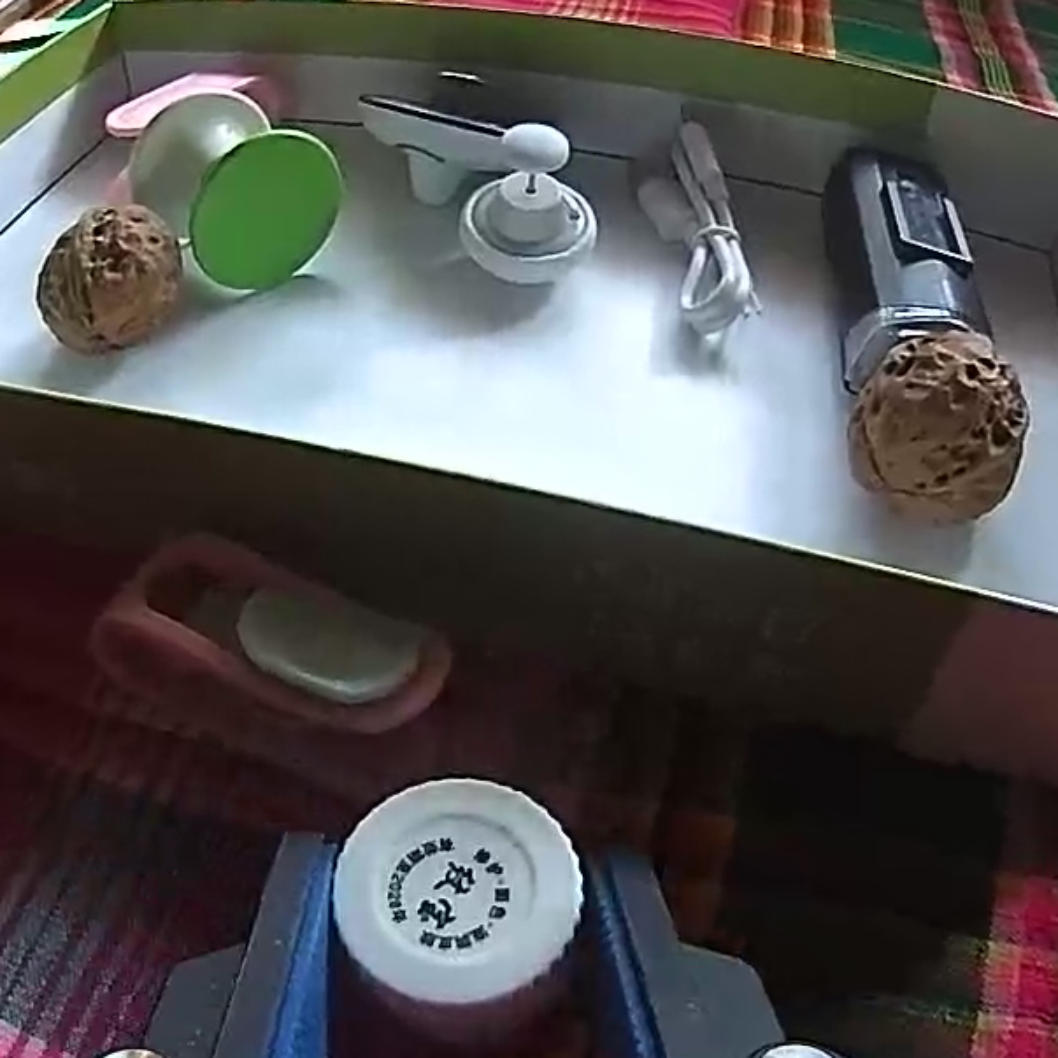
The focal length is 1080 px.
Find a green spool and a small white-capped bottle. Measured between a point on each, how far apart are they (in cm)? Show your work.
Green spool: at (265, 207), depth ≈ 19.5 cm
Small white-capped bottle: at (458, 888), depth ≈ 11.0 cm
Difference in the image plane ≈ 11.1 cm
Depth difference = 19.5 - 11.0 = 8.5 cm
Distance = √(difference in the image plane² + depth difference²) = √(11.1² + 8.5²) = 14.0 cm
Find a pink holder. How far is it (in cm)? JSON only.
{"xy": [283, 643], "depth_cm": 12.8}
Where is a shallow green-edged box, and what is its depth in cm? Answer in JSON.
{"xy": [458, 493], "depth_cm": 12.6}
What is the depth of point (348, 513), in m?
0.135
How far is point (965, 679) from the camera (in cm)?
12.2
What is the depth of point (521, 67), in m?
0.225
